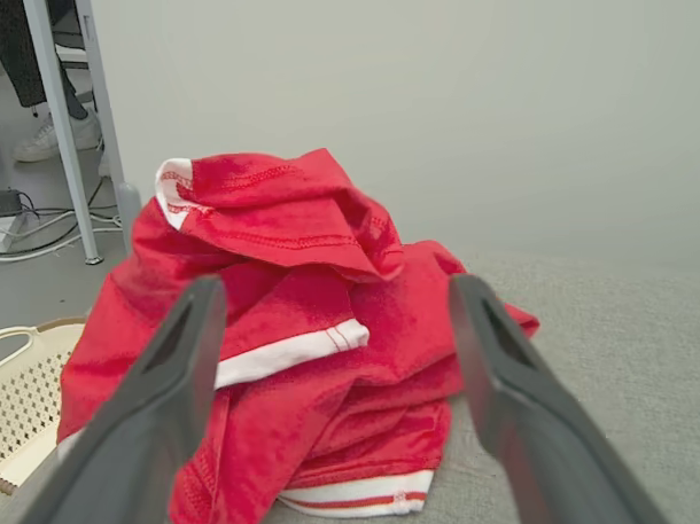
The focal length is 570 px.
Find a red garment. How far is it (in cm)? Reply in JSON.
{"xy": [341, 372], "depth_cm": 25.1}
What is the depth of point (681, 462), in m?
0.259
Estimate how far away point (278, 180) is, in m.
0.271
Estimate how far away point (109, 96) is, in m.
0.887
